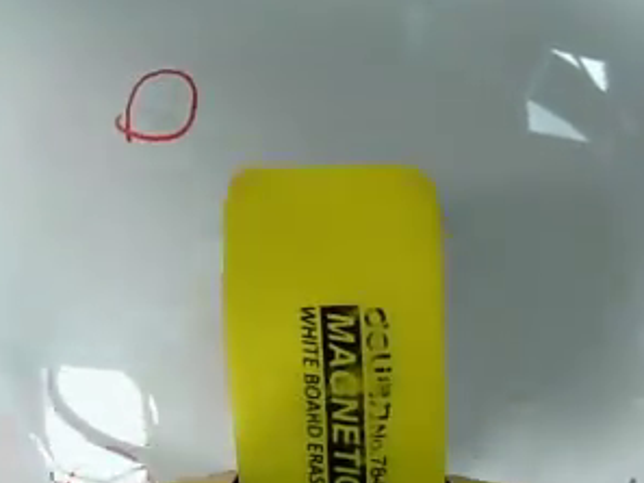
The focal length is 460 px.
Question: Depth estimate for the eraser at (337, 362), please.
Answer: Maybe 9.0 cm.

Question: Distance of the red circle at (161, 107) from the lens?
Answer: Approximately 17.1 cm.

Question: What is the depth value of the surface at (198, 150)?
Answer: That's 16.8 cm.

Question: From where this photo was taken, how far away is the surface at (599, 217)?
Answer: About 16.7 cm from the camera.

Question: Which is more close to camera, the surface at (488, 475) or the surface at (137, 1)?
Answer: The surface at (488, 475) is closer.

Question: Check whether the distance from the camera to the surface at (558, 343) is below 20 cm. Write 1 for yes and 0 for no.
Answer: 1

